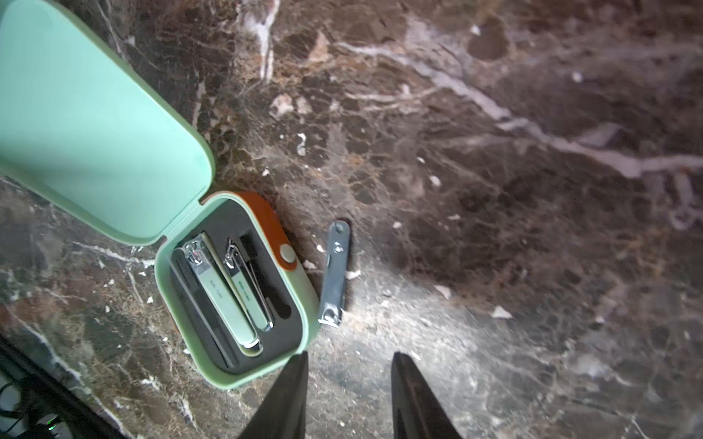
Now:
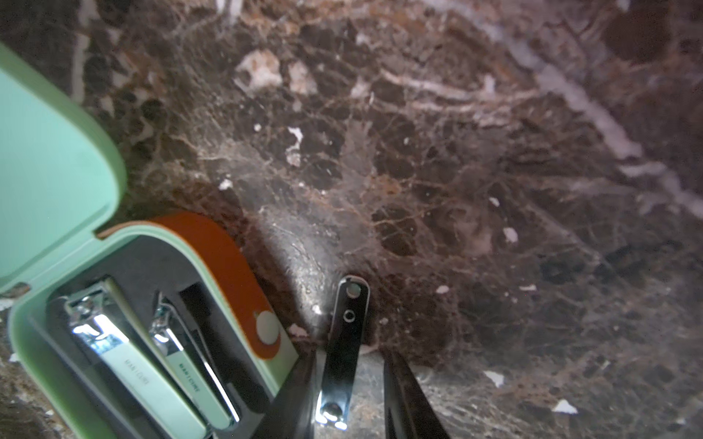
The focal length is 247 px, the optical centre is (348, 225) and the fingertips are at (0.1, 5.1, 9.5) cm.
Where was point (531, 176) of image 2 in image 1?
[441, 140]
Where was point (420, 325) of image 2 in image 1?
[386, 253]
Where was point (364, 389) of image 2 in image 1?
[354, 307]
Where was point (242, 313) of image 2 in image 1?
[273, 244]
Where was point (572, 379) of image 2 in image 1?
[501, 288]
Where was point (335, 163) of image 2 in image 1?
[324, 150]
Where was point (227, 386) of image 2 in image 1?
[266, 299]
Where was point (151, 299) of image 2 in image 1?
[225, 243]
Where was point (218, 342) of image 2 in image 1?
[261, 274]
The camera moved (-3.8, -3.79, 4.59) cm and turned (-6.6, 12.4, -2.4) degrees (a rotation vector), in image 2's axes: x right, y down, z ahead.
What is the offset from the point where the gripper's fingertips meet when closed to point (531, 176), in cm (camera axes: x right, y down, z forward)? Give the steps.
Match in image 1: (441, 140)
Lens distortion: small
With the camera's turn undone = (441, 140) rotated by (6.6, -12.4, 2.4) degrees = (390, 116)
Shift in x = 390 - 531 = -141 px
Pixels from centre = 390 - 348 = 42 px
Depth = (focal length · move right - pixels from centre · move ahead) / shift = (247 · (-3.8) - 42 · 4.59) / (-141) = (-938.6 - 192.78) / (-141) = -1131.38 / (-141) = 8.0 cm
Right of the camera = (x - centre x) · depth / focal length = (531 - 348) · 8.0 / 247 = 5.9 cm
Down from the camera = (y - centre y) · depth / focal length = (176 - 225) · 8.0 / 247 = -1.6 cm
From the fingertips = (right, down, depth) - fingertips = (5.9, -1.6, 8.0) - (0.1, 5.1, 9.5) = (5.8, -6.7, -1.5) cm
Would the fingertips close on that exact spot? no
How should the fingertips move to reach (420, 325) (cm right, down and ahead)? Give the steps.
Match in image 1: (386, 253)
Lens distortion: small
With the camera's turn undone = (386, 253) rotated by (6.6, -12.4, 2.4) degrees = (332, 225)
Shift in y = 225 - 325 = -100 px
Pixels from centre = 225 - 225 = 0 px
Depth = (focal length · move down - pixels from centre · move ahead) / shift = (247 · (-3.79) - 0 · 4.59) / (-100) = (-936.13 - 0) / (-100) = -936.13 / (-100) = 9.4 cm
Right of the camera ≈ 2.7 cm
Down from the camera ≈ 3.6 cm
From the fingertips = (right, down, depth) - fingertips = (2.7, 3.6, 9.4) - (0.1, 5.1, 9.5) = (2.6, -1.5, -0.1) cm
Would the fingertips close on that exact spot? maybe
